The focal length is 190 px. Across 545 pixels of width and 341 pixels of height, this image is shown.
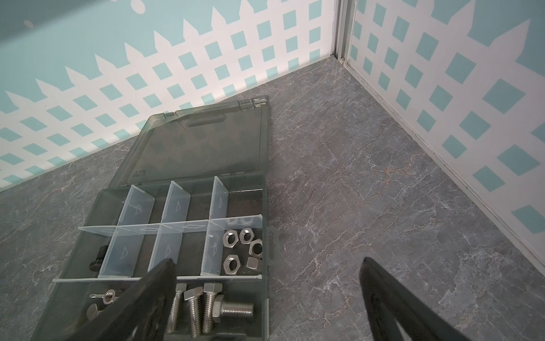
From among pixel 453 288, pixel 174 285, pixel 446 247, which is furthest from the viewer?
pixel 446 247

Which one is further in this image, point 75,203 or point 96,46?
point 75,203

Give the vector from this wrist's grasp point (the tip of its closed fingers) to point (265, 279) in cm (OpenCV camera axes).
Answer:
(-0.2, 7.5, 12.6)

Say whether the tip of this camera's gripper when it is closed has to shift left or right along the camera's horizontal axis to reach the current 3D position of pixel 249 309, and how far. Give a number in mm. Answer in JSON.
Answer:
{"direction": "left", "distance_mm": 21}

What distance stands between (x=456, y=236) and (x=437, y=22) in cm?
27.6

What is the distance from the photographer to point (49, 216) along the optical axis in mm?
393

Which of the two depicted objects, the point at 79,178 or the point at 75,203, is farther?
the point at 79,178

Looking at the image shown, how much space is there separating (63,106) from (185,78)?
0.262m

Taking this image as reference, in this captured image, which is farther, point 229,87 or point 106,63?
point 229,87

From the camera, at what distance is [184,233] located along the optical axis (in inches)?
12.36

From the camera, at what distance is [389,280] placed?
2.94 inches

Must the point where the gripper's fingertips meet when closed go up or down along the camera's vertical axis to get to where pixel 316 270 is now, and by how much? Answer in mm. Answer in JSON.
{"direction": "down", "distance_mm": 85}

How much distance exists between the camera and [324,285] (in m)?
0.246

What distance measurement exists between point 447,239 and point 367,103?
0.243 m

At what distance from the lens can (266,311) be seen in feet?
0.677

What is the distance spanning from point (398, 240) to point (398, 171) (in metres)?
0.101

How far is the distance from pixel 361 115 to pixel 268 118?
0.593 ft

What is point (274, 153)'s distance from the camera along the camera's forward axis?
36.3 cm

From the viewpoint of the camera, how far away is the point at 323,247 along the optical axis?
0.267 metres

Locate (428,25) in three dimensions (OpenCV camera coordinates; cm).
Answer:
(24.0, -19.2, 28.4)

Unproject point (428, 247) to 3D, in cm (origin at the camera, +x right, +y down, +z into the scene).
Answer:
(20.6, 10.2, 24.4)

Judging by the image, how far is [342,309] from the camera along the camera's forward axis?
0.755 ft

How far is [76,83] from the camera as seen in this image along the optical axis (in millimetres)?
390

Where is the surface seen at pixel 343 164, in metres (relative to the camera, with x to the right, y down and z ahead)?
(0.127, 0.003, 0.323)

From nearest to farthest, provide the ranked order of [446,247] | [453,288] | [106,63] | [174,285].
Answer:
1. [174,285]
2. [453,288]
3. [446,247]
4. [106,63]

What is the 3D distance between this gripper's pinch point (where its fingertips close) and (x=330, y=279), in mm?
197

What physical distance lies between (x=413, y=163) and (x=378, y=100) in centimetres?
13.9
